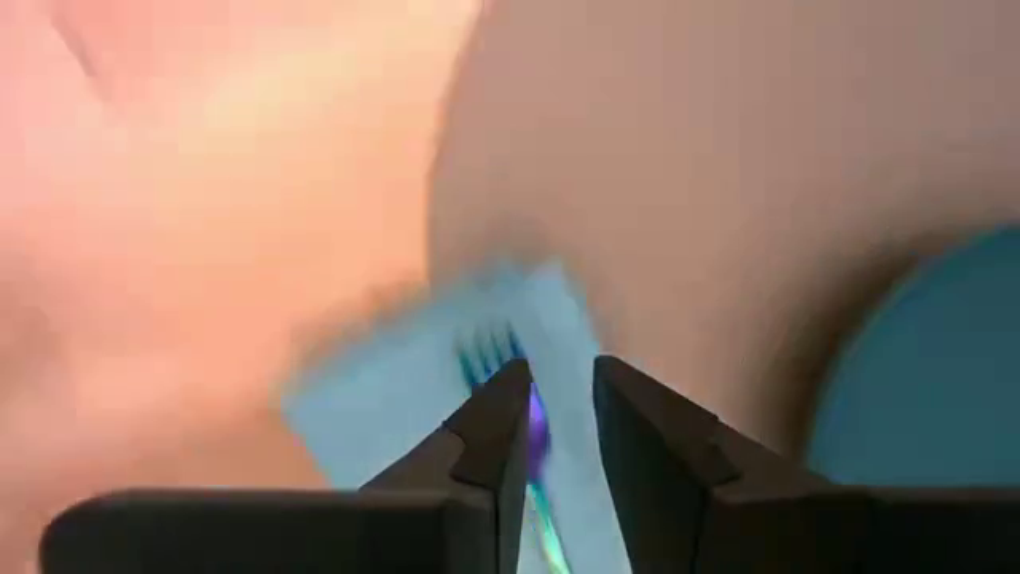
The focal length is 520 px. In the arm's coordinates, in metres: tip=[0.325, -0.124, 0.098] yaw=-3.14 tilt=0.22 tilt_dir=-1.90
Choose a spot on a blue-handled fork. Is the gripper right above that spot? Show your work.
Blue-handled fork: at (490, 354)
Going straight down, the gripper lands at: (526, 313)
Offset right in the image ≈ -0.013 m
Offset up in the image ≈ -0.015 m
Image right, in the arm's axes = (cos(yaw), sin(yaw)) = (cos(-3.14), sin(-3.14)) = (-1.000, -0.002)
Image up, in the arm's axes = (-sin(yaw), cos(yaw)) = (0.002, -1.000)
Move = offset right * image right + offset up * image up = -0.013 * (-1.000, -0.002) + (-0.015) * (0.002, -1.000) = (0.013, 0.015) m
New position = tip + move = (0.325, -0.124) + (0.013, 0.015) = (0.338, -0.109) m
Distance to move = sqrt(0.013^2 + 0.015^2) = 0.01985 m
Lined up (within 0.02 m)? 0.01985 < 0.02, so yes
